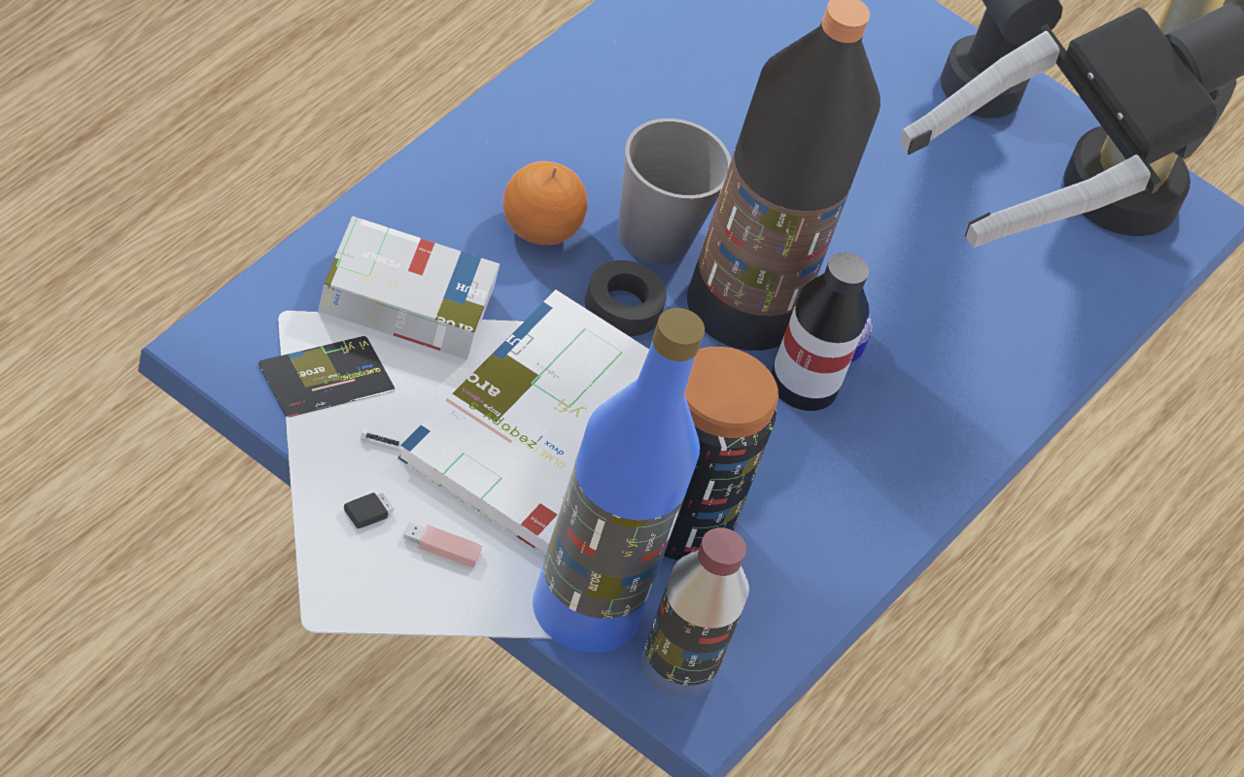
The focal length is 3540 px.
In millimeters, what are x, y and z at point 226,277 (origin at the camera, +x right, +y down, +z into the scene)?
(-401, -113, 3590)

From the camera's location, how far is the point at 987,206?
9.152 ft

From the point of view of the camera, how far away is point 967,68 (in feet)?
9.304

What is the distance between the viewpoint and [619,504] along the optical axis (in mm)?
2303

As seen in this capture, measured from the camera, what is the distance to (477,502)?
2.480 m

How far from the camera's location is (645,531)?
2.326m

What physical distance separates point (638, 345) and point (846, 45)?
295 mm

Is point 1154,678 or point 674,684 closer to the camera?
point 674,684

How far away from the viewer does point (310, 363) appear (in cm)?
253.7

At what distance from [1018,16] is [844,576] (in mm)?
515

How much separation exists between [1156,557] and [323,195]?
3.074 ft

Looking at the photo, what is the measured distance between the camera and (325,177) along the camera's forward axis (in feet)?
12.164

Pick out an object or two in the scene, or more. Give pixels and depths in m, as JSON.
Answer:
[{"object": "box", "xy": [408, 287], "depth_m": 2.562}, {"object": "bolt", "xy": [378, 437], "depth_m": 2.500}]

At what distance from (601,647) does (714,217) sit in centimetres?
35.5

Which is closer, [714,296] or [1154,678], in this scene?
[714,296]

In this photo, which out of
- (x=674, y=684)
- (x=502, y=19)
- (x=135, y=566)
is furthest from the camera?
(x=502, y=19)

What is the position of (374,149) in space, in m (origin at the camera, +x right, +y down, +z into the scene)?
(-0.262, -0.254, 3.749)

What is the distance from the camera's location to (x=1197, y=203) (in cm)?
284.2
